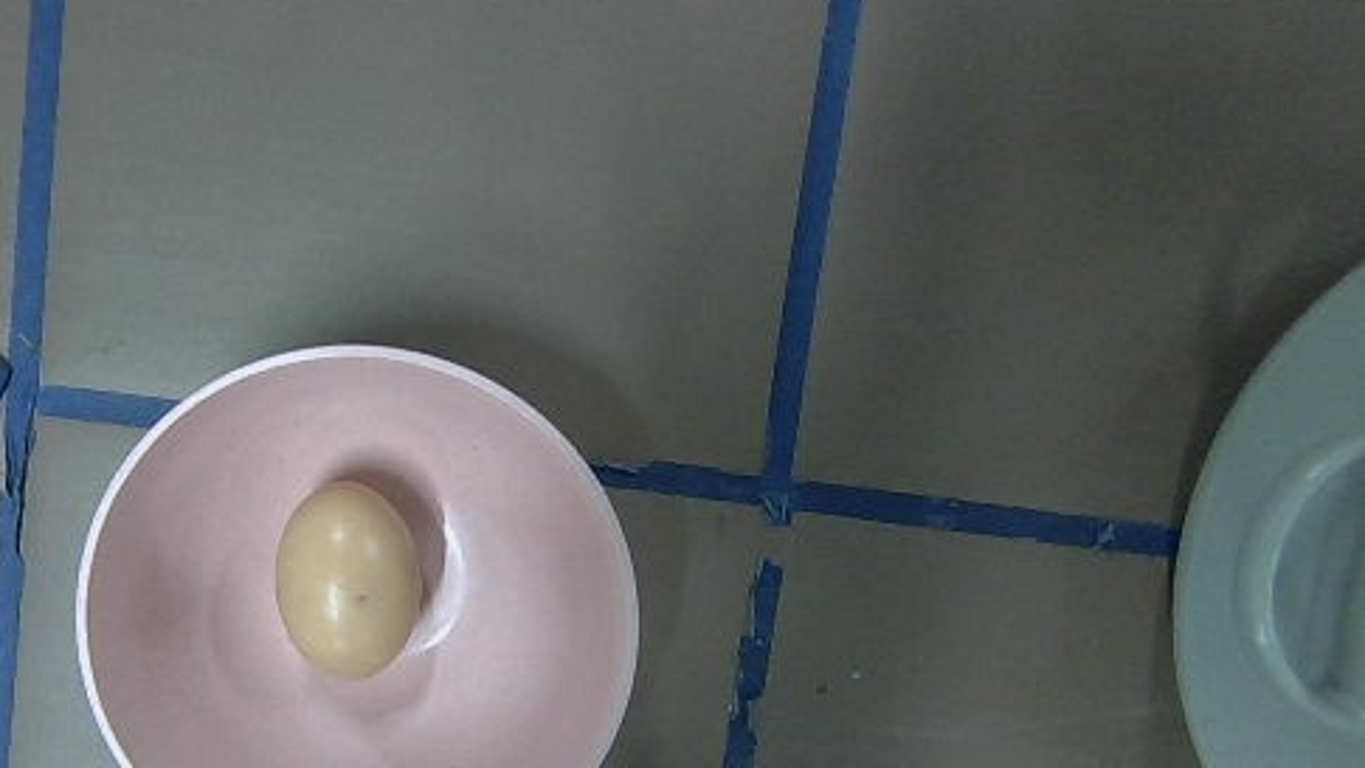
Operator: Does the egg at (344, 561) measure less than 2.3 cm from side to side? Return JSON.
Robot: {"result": false}
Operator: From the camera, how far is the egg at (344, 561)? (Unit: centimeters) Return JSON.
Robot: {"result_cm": 36.1}
